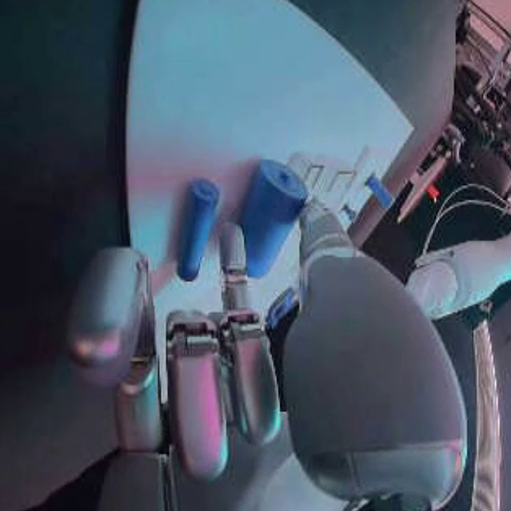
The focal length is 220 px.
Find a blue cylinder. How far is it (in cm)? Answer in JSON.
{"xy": [204, 196], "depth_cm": 9.6}
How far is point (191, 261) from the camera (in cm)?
11.8
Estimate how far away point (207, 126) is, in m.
0.086
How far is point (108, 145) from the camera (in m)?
0.061
